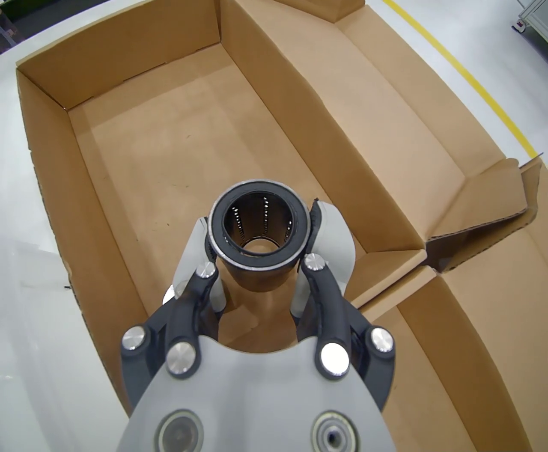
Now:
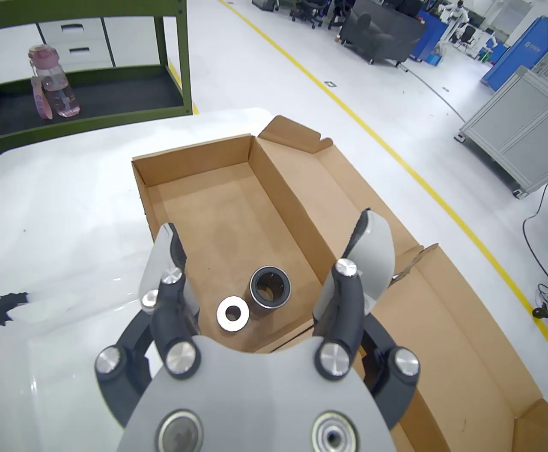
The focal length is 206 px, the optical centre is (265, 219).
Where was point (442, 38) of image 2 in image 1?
out of view
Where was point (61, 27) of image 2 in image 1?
out of view
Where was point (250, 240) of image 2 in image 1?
[231, 172]
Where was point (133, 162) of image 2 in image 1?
[19, 68]
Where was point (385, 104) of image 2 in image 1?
out of view
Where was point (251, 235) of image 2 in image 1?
[232, 163]
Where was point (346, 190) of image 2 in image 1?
[390, 76]
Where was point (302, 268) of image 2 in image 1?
hidden
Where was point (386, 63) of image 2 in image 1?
out of view
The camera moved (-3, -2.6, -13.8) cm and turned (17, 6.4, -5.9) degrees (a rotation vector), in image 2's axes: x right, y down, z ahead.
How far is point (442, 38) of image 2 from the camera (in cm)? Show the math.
Match in image 1: out of view, so can't triangulate
Depth ~ 371.6 cm
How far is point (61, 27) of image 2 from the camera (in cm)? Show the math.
Match in image 1: out of view, so can't triangulate
Depth ~ 109.5 cm
